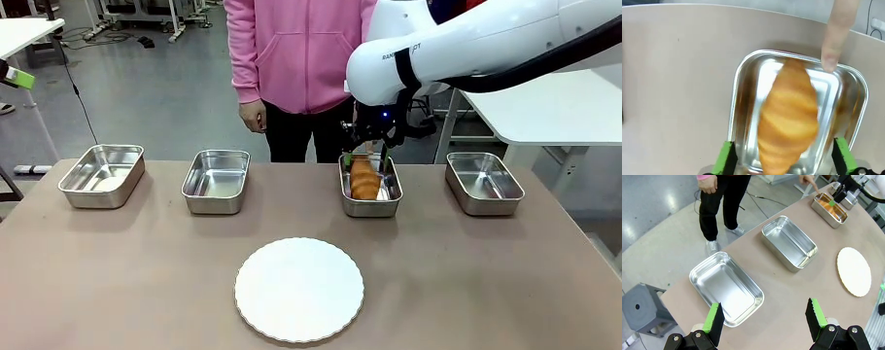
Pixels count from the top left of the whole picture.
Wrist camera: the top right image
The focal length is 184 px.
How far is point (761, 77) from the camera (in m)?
0.217
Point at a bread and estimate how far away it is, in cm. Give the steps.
Position in the image: (787, 116)
Opposite edges: (760, 116), (817, 121)
Size in the image = √((817 − 760)² + (121 − 116)²) = 57 px
True size ≈ 6.1 cm
Depth = focal length × true size ÷ size in the image = 184 × 6.1 ÷ 57 = 19.7 cm
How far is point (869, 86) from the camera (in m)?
0.215
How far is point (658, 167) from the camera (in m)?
0.271
